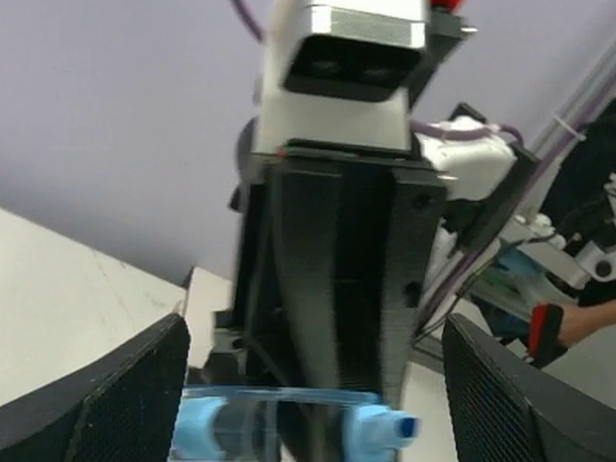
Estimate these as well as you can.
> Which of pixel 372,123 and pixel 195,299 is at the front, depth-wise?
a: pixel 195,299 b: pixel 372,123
b: pixel 372,123
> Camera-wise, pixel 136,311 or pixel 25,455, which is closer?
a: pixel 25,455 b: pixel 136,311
a: pixel 25,455
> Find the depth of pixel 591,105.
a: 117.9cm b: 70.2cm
b: 70.2cm
